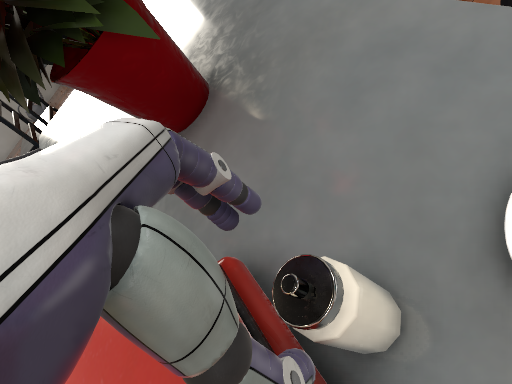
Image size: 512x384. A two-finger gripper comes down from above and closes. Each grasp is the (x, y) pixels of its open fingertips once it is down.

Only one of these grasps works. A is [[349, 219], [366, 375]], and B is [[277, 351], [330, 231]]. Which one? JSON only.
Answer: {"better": "B", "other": "slips"}

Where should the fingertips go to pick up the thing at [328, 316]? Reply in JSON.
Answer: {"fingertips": [[299, 349], [336, 246]]}

